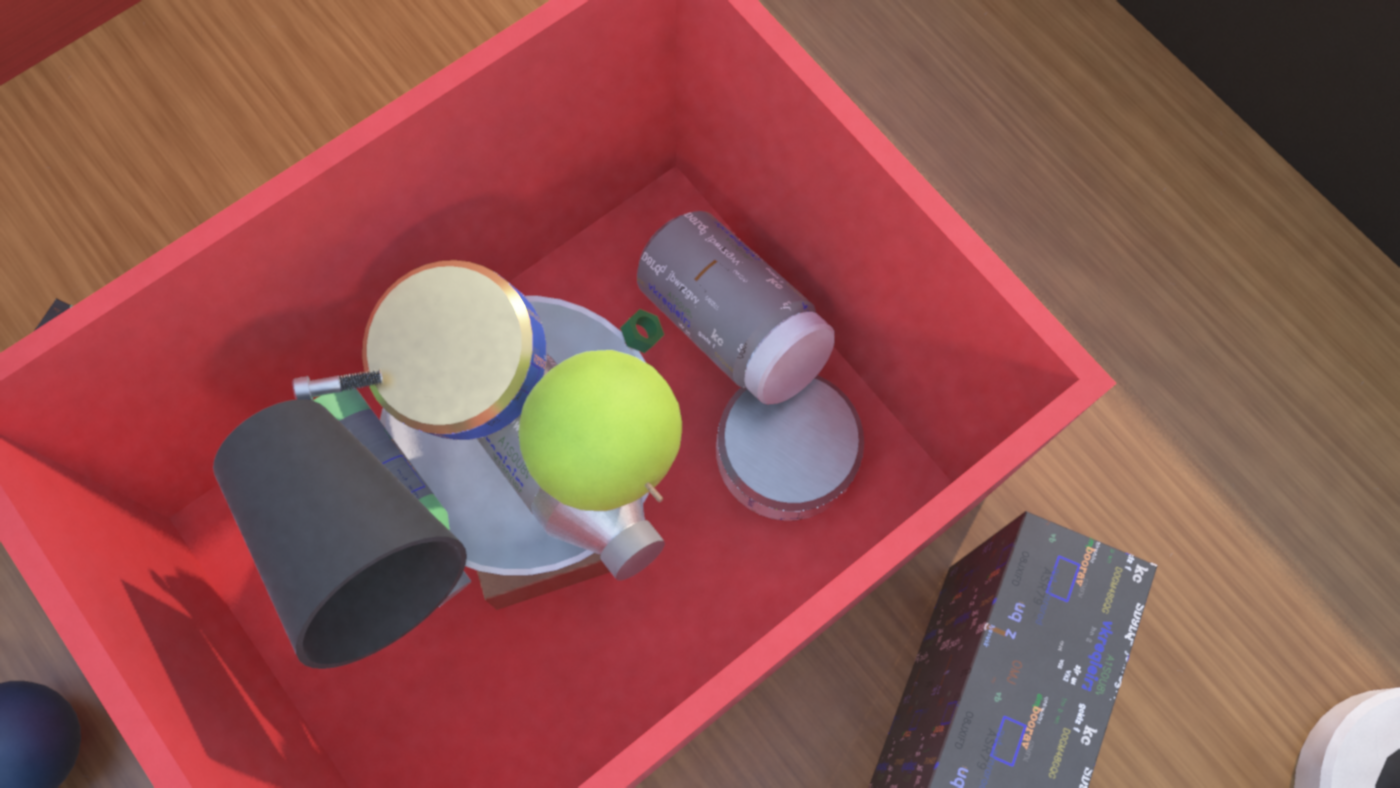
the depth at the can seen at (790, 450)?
It's 67.7 cm away.
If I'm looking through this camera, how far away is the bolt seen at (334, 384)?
55.3 cm or so.
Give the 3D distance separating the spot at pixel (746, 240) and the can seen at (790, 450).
~14.9 cm
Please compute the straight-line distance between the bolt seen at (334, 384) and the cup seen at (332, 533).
My estimate is 10.0 cm.
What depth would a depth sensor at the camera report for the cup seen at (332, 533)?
47.7 cm or so.
